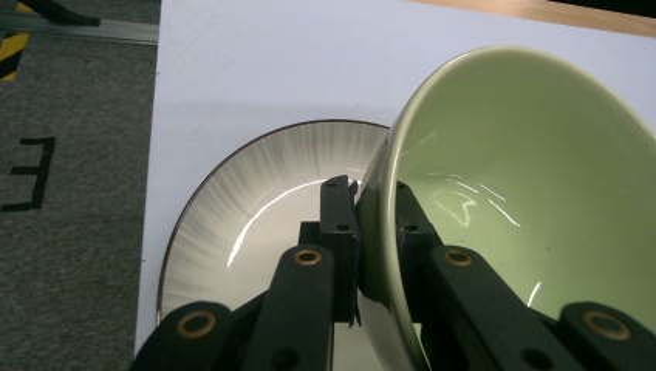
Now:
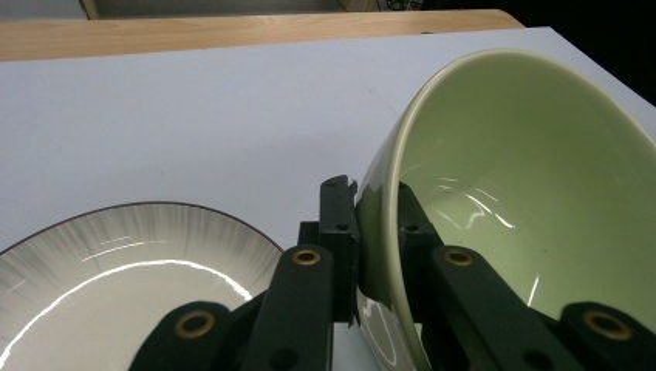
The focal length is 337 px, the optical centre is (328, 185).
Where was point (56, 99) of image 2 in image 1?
[262, 16]
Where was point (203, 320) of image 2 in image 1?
on the gripper
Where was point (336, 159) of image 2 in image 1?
hidden
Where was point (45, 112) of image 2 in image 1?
[255, 25]
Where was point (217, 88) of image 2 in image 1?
[400, 38]
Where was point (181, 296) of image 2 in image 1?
hidden
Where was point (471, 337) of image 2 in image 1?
on the gripper
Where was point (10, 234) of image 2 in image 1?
[235, 127]
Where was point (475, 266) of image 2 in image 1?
on the gripper
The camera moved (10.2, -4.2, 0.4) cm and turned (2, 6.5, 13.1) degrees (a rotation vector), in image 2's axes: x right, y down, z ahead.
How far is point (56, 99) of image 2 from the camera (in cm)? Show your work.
In image 1: (262, 16)
Lens distortion: small
Without the rotation = (262, 16) rotated by (-2, -6.5, -13.1) degrees = (186, 49)
Parallax in x = 186 - 56 = 130 px
Pixels from centre = 186 - 328 = -142 px
Depth = (focal length * move right - pixels from centre * move ahead) / parallax = (337 * 10.2 - (-142) * 0.4) / 130 = (3437.4 - (-56.8)) / 130 = 3494.2 / 130 = 26.9 cm
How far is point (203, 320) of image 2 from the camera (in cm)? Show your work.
In image 1: it moves with the camera, so can't triangulate
Depth by eye ≈ 6.1 cm
